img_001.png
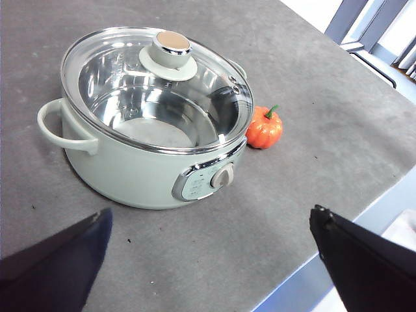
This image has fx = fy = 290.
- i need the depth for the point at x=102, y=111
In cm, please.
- About 44.4 cm.
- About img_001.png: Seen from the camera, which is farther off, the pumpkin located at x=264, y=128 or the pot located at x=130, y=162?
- The pumpkin, by depth.
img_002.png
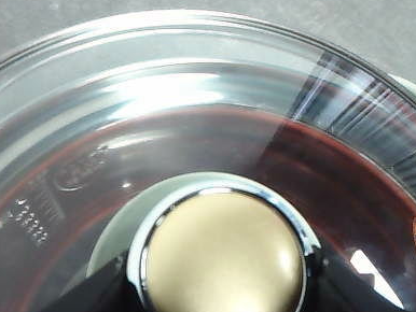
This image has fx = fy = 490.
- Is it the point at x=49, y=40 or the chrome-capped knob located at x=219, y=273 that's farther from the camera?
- The point at x=49, y=40 is the farther one.
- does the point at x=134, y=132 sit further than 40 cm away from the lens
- No
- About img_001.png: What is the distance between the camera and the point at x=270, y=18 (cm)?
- The depth is 98.6 cm.
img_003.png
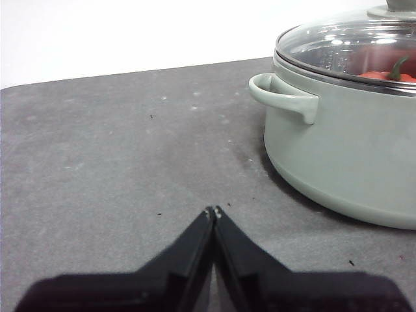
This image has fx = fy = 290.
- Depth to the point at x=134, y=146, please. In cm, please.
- It's roughly 42.1 cm from the lens.
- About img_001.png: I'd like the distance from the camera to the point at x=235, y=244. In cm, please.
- 41.3 cm, roughly.
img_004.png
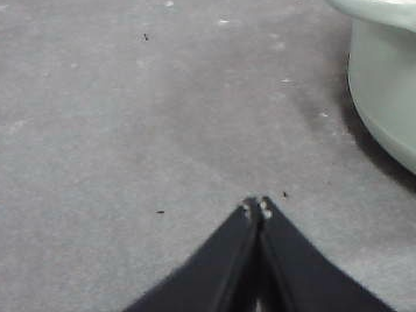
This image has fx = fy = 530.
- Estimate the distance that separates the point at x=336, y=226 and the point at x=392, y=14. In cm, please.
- My estimate is 11.8 cm.
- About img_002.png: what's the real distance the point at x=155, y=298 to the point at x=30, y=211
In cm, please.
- Best guess: 8.9 cm.
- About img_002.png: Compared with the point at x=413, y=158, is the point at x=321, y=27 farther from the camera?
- Yes
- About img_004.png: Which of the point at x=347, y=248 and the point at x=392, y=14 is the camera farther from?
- The point at x=347, y=248, by depth.
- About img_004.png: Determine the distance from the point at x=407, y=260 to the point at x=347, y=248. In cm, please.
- Roughly 3.0 cm.
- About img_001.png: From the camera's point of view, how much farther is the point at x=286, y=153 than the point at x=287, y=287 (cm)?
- Estimated 17.4 cm.
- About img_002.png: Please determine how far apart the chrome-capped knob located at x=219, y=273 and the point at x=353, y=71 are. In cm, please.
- About 11.4 cm, straight-line.
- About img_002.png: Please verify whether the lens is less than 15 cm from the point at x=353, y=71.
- No
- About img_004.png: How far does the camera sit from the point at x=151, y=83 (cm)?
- It's about 43.2 cm away.
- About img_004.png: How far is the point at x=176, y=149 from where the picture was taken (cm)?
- Looks like 35.6 cm.
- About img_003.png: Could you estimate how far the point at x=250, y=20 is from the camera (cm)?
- It's about 73.4 cm away.
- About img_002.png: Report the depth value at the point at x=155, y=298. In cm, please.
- Close to 10.7 cm.
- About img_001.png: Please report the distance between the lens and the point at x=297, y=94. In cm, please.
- About 71.8 cm.
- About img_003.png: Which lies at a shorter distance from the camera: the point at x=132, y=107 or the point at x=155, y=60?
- Should be the point at x=132, y=107.
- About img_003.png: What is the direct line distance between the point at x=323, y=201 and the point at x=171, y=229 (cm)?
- I'd say 14.6 cm.
